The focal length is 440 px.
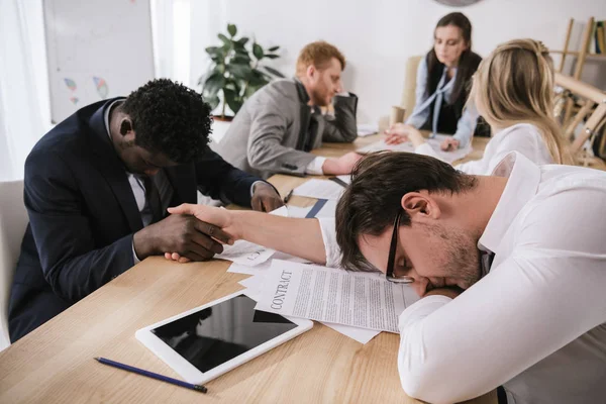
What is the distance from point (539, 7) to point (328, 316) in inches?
160

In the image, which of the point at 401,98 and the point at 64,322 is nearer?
the point at 64,322

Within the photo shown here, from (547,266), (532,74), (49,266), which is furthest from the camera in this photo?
(532,74)

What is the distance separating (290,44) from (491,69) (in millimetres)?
3117

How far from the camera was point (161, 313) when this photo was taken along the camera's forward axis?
0.80 m

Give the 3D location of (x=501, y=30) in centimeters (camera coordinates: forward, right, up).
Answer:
(392, 177, 153)

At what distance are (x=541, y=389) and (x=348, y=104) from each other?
6.56ft

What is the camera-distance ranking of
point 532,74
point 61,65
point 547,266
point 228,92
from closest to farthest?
point 547,266 → point 532,74 → point 61,65 → point 228,92

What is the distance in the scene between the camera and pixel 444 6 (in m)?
3.98

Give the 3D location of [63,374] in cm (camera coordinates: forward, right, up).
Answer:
(64, -35, -25)

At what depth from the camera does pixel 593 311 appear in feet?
1.99

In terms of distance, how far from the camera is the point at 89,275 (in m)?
0.99

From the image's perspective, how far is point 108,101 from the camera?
1.25 m

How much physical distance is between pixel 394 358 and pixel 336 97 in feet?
6.89

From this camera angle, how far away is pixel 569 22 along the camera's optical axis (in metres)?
3.78

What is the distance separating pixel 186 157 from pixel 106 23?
2.31 m

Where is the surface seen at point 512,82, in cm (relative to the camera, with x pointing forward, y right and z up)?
(157, 75, 43)

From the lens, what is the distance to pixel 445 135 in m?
2.78

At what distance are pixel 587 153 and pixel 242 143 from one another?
6.76 ft

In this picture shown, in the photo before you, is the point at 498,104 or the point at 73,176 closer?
the point at 73,176

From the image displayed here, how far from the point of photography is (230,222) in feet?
3.61

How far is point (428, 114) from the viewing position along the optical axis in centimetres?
297

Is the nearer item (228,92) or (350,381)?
(350,381)
